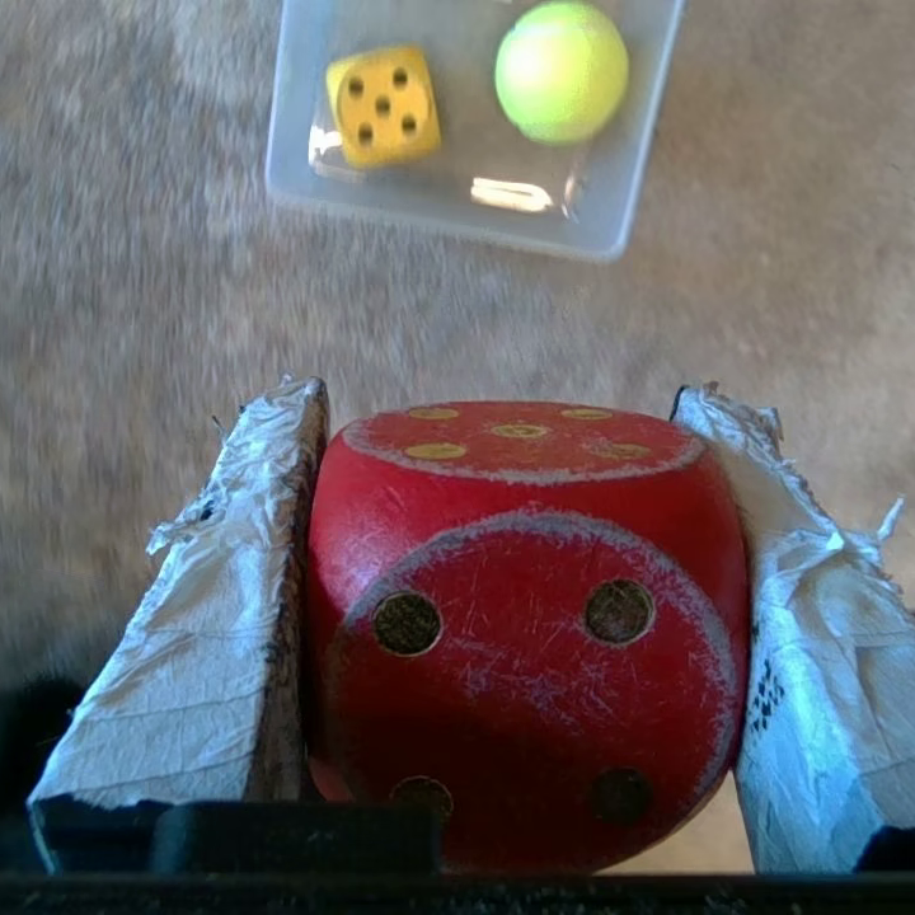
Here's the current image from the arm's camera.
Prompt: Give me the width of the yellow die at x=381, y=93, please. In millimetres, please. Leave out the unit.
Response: 52

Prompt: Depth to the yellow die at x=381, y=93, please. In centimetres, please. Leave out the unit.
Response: 41.1

